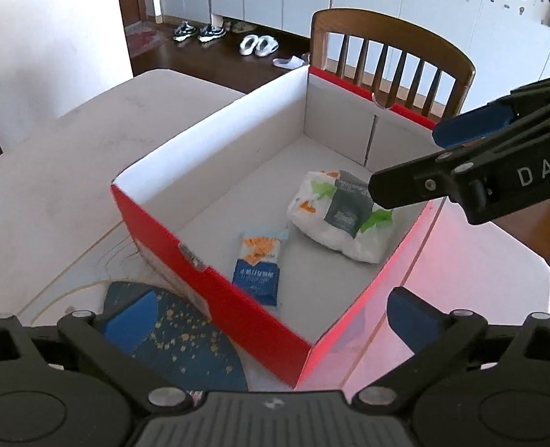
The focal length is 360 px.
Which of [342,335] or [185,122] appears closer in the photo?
[342,335]

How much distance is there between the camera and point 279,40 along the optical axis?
2.317 meters

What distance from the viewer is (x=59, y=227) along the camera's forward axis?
384 mm

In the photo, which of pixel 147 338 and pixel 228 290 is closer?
pixel 228 290

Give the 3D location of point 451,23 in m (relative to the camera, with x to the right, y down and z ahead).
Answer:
(0.911, -1.008, 1.464)

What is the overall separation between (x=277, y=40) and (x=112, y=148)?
2.207 meters

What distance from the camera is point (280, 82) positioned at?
0.394 m

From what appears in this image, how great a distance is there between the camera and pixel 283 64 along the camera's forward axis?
2.135 m

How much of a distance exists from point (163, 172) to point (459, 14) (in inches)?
70.73

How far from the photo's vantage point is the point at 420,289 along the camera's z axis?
1.149ft

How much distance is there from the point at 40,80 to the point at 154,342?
1.144m

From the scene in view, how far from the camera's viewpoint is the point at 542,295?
1.111 feet

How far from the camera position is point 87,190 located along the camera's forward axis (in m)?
0.424

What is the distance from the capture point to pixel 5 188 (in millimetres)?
420

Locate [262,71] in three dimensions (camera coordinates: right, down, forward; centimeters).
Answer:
(-8.0, -96.9, 214.4)

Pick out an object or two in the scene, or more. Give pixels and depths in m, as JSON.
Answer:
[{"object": "pale table", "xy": [13, 193], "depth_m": 0.415}, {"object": "white wrapped pack", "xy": [341, 214], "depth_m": 0.369}]

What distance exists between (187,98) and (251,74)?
172.1cm

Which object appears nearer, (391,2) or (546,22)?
(546,22)
